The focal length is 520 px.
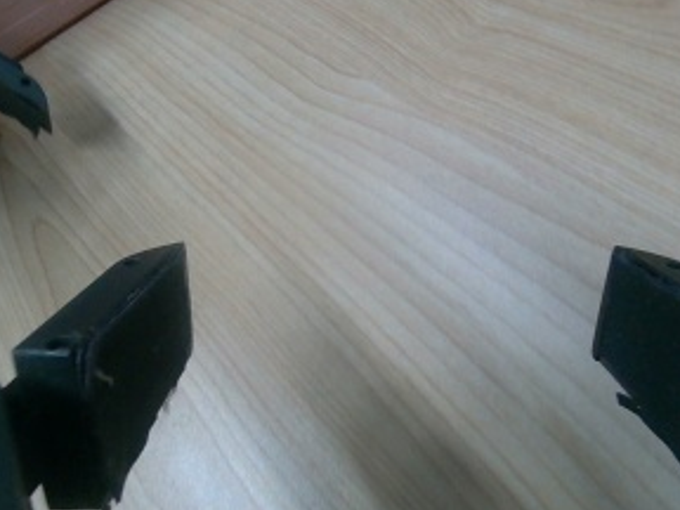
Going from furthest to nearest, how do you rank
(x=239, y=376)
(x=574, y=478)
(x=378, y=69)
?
(x=378, y=69), (x=239, y=376), (x=574, y=478)

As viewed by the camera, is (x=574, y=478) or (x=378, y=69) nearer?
(x=574, y=478)

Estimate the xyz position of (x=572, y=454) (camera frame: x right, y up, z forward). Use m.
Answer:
(0.054, -0.047, 0.120)

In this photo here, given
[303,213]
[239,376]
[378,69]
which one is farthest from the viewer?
[378,69]

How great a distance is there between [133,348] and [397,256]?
0.097 meters

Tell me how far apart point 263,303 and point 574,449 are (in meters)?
0.093

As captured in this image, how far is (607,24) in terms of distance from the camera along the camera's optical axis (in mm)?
184

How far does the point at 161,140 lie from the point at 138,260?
136 mm

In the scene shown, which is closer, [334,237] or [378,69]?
[334,237]

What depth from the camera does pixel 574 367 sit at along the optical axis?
129 mm

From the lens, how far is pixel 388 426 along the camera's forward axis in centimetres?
13.2

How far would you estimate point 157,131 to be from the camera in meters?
0.211

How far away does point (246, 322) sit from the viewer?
0.515ft

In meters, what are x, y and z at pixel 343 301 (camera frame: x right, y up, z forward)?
(0.001, -0.014, 0.153)

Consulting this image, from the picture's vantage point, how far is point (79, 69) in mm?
247

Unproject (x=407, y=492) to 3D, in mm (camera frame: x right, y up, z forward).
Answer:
(16, -57, 124)

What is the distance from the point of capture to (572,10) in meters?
0.192

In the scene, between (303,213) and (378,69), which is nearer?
(303,213)

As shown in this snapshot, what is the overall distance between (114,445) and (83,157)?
0.582ft

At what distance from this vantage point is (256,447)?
0.138m

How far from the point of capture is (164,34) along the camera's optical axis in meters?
0.246

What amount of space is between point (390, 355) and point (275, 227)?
0.060 m

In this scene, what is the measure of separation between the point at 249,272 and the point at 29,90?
10.5 cm
